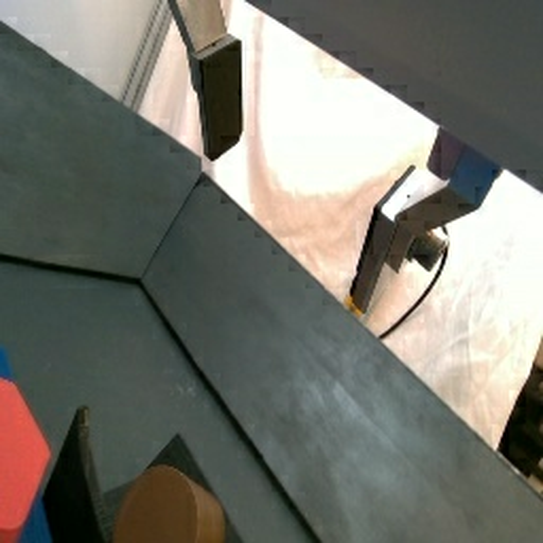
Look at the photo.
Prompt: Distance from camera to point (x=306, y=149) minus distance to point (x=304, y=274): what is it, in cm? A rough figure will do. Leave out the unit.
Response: 13

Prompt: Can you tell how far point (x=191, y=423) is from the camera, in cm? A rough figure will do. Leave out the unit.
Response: 36

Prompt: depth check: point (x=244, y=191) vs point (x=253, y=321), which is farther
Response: point (x=244, y=191)

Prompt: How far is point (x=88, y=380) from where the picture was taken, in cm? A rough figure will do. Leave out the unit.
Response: 31

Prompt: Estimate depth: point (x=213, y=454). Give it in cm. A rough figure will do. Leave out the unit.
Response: 34

